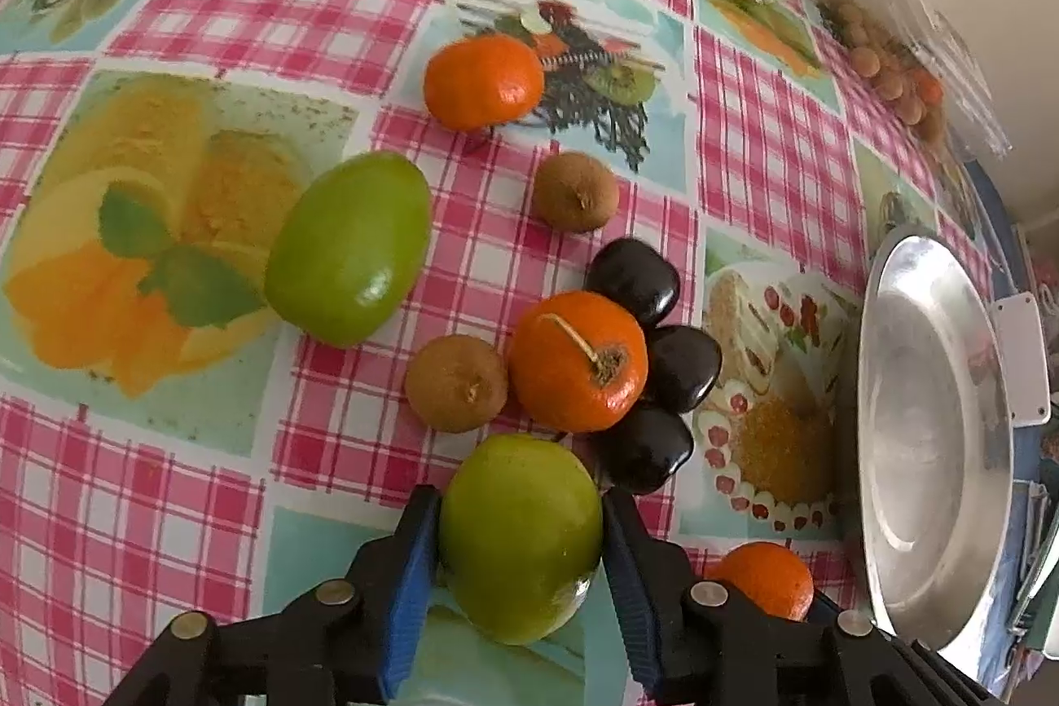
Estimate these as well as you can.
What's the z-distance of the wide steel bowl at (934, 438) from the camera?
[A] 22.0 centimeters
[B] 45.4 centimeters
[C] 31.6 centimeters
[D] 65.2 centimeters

A

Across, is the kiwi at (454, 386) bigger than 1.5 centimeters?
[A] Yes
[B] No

A

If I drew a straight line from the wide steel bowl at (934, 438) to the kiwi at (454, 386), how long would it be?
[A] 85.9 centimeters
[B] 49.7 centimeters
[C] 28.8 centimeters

C

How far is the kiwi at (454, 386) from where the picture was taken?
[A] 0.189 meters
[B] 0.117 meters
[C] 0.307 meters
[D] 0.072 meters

B

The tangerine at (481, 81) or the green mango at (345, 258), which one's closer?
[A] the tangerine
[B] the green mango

B

